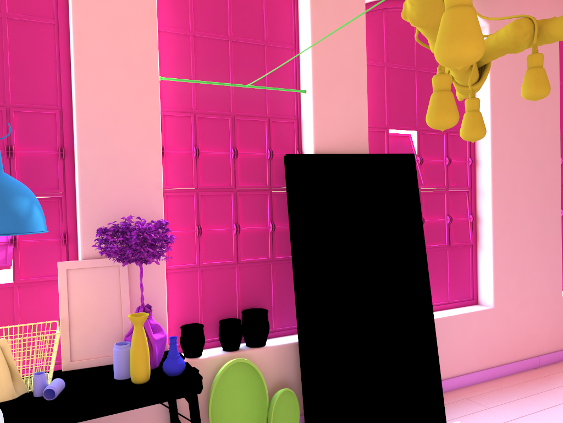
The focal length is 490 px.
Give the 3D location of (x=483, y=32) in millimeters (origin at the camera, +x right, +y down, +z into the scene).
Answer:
(2028, -1847, 4893)

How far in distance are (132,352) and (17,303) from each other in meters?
1.02

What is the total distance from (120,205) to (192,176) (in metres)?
0.64

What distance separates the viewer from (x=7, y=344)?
2.61 m

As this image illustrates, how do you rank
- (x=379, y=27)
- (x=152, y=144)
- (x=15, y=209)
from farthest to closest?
1. (x=379, y=27)
2. (x=152, y=144)
3. (x=15, y=209)

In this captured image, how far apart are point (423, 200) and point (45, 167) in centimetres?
332

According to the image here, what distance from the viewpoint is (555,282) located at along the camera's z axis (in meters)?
5.33

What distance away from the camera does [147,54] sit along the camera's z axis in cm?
334

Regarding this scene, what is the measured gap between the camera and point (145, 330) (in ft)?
9.72

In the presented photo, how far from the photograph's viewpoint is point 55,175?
329 cm

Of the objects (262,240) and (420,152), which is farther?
(420,152)

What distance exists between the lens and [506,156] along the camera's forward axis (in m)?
4.96

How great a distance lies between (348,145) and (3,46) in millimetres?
2590

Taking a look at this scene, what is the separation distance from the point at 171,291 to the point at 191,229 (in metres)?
0.49

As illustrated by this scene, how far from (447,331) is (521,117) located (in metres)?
2.35

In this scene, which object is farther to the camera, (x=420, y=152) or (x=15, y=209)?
(x=420, y=152)

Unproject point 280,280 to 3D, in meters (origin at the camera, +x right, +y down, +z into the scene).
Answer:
(-0.01, 0.53, 4.06)

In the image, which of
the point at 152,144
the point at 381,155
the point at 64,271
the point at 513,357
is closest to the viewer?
the point at 64,271

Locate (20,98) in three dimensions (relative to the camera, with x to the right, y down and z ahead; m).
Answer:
(-1.71, -0.77, 3.19)

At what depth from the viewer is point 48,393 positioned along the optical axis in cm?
264

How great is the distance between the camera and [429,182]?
4.78m

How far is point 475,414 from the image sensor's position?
4090 millimetres

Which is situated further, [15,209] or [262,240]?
[262,240]
